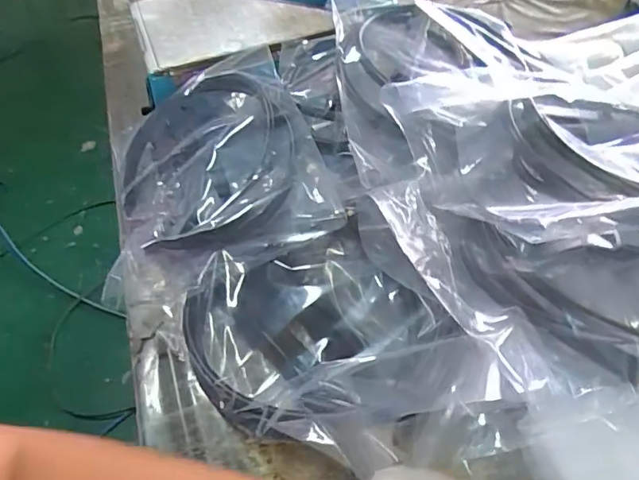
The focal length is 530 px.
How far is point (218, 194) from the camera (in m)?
0.58
